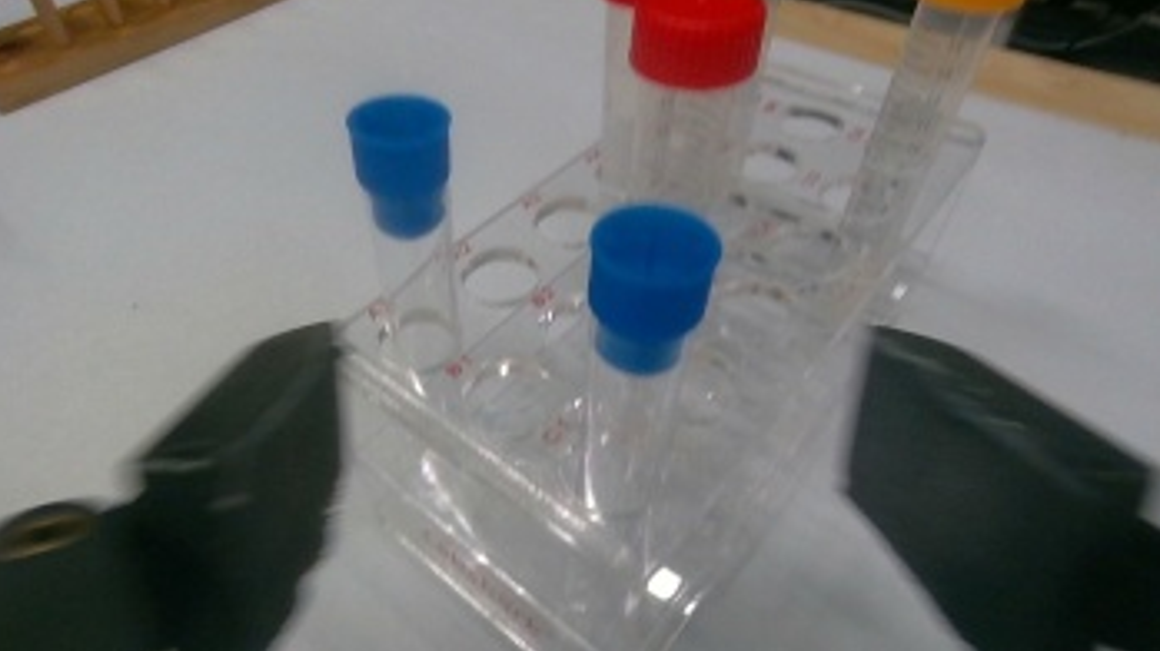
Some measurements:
[request] Is the blue cap near (400, 121) small enough across to fit a 3 centimeters opening? Return a boolean.
[reply] True
[request] how far away is the blue cap near (400, 121) from the camera in this shot
(in cm) Tell me briefly.
[reply] About 11.3 centimeters.
[request] How long is the blue cap near (400, 121) in actual size (cm)? Tell me briefly.
[reply] Looks like 2.3 centimeters.
